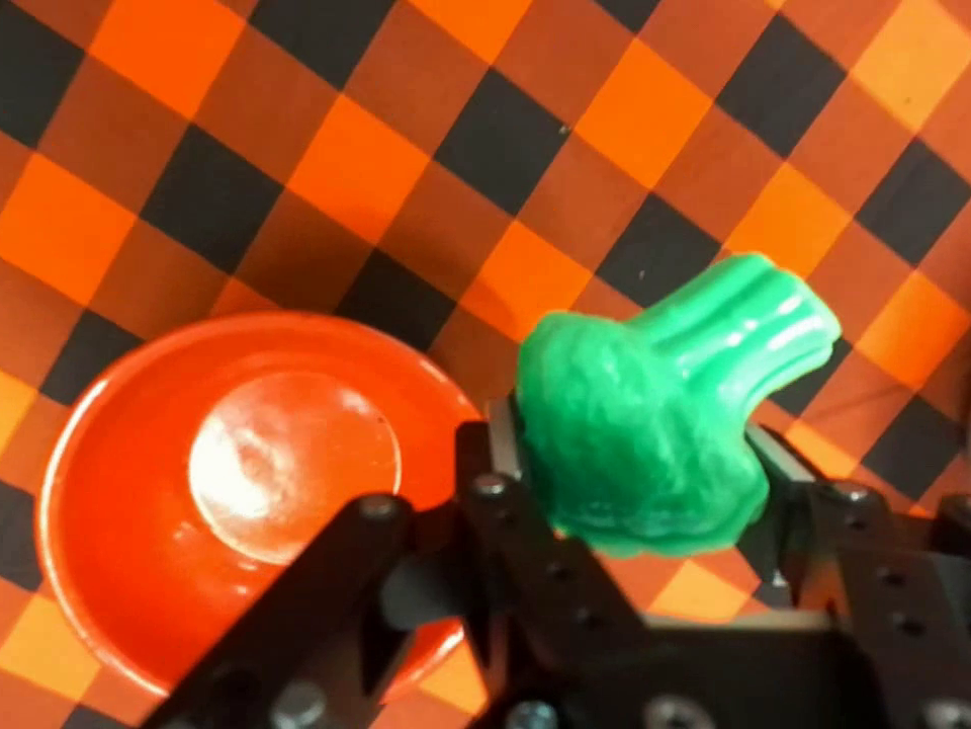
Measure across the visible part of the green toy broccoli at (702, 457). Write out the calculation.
Real span ~ 5.1 cm
Edge pixels: (655, 304), (730, 546)
Span in pixels = sqrt((730 - 655)**2 + (546 - 304)**2) = 253 px
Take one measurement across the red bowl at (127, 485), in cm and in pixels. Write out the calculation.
Real span ~ 15.1 cm
Edge pixels: (53, 587), (405, 345)
Span in pixels = sqrt((405 - 53)**2 + (587 - 345)**2) = 427 px
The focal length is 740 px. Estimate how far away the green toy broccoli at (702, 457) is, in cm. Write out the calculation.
Distance = focal length * real span / span in pixels = 740 * 5.1 / 253 = 14.9 cm
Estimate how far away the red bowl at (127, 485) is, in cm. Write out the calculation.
Distance = focal length * real span / span in pixels = 740 * 15.1 / 427 = 26.2 cm
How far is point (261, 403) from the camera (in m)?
0.304
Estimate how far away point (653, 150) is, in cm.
29.7
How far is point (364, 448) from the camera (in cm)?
31.3
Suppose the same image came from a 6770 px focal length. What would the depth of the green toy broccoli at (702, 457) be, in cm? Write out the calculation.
Distance = focal length * real span / span in pixels = 6770 * 5.1 / 253 = 136.5 cm
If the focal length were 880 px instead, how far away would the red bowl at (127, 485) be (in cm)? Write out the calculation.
Distance = focal length * real span / span in pixels = 880 * 15.1 / 427 = 31.1 cm
